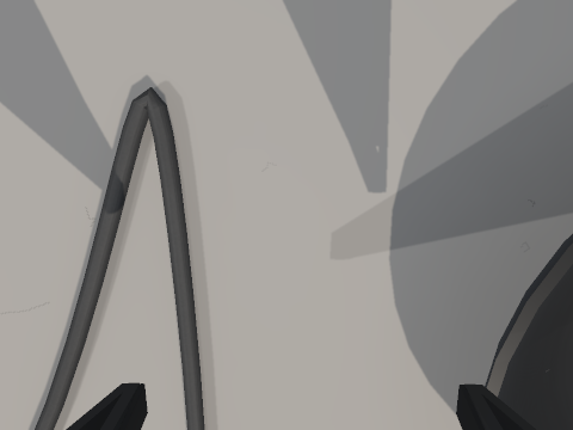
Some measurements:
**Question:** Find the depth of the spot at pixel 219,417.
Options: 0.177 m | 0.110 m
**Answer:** 0.177 m

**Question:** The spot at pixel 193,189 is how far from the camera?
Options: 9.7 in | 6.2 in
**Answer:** 6.2 in

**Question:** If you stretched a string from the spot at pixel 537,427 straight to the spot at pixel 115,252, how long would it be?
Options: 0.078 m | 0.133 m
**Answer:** 0.133 m

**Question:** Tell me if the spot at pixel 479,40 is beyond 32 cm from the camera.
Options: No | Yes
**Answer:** No

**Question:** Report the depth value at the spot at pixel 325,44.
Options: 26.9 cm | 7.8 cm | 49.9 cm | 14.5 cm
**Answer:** 14.5 cm

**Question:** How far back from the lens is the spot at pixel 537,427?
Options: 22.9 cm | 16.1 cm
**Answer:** 16.1 cm

